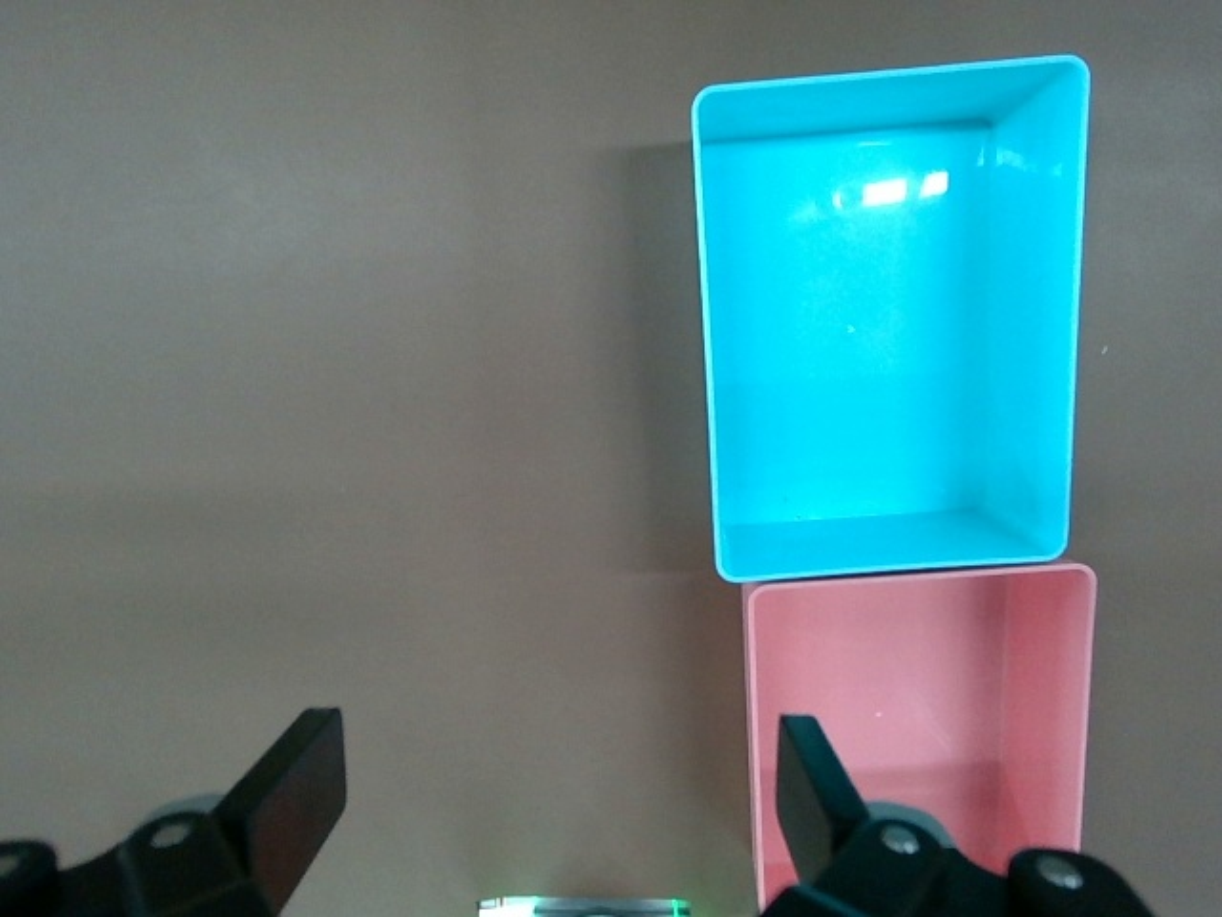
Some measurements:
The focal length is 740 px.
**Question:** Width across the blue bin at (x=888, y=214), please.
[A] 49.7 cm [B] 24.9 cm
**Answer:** B

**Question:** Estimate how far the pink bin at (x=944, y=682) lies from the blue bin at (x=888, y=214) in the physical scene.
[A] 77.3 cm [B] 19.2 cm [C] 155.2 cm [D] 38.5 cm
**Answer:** D

